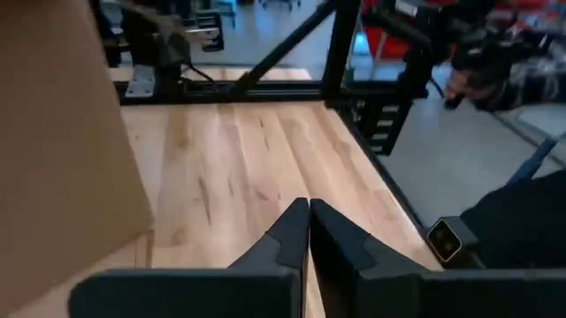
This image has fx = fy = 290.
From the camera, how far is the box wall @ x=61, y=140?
224 millimeters
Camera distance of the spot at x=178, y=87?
606 millimeters
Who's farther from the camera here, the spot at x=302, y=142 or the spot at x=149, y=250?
the spot at x=302, y=142
